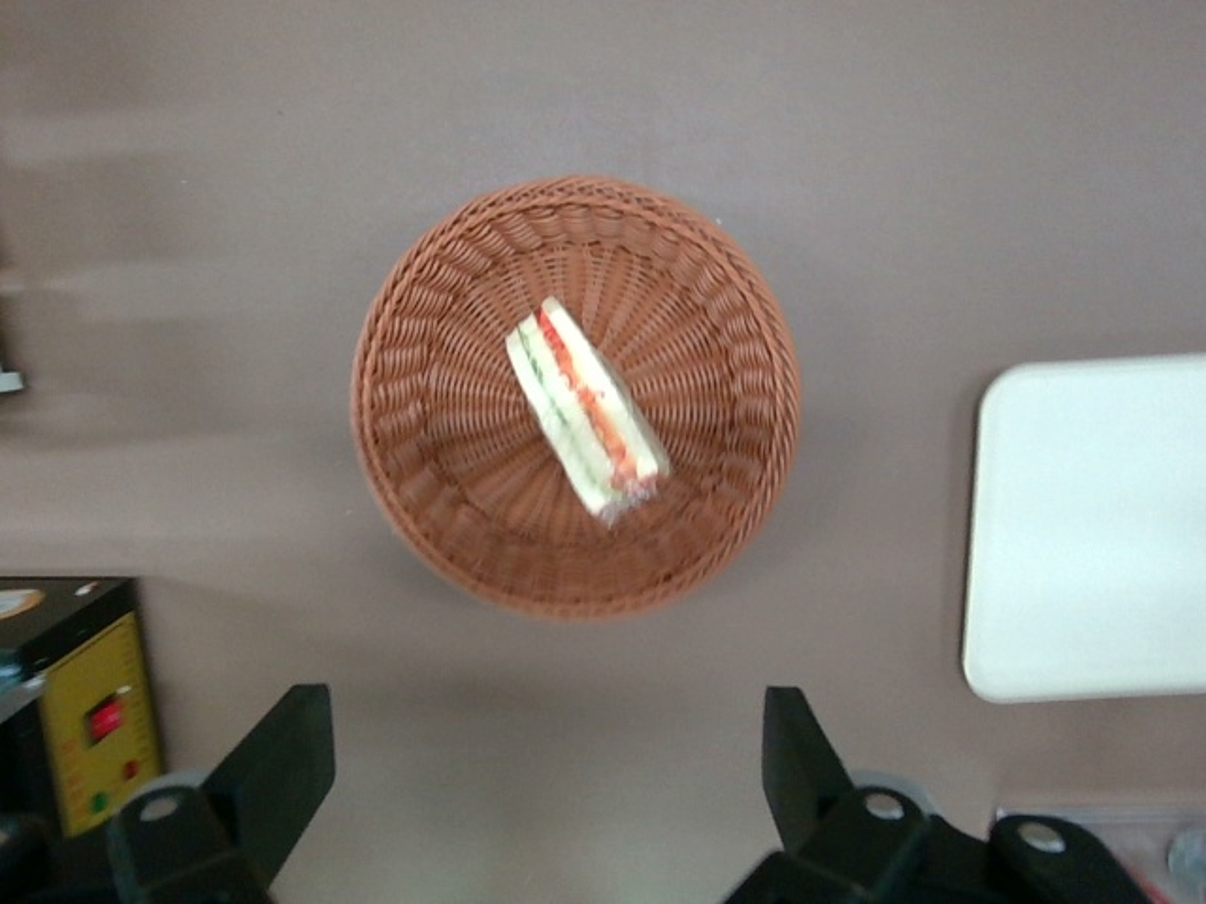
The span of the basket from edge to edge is 0.291 meters.
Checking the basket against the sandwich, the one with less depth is the sandwich.
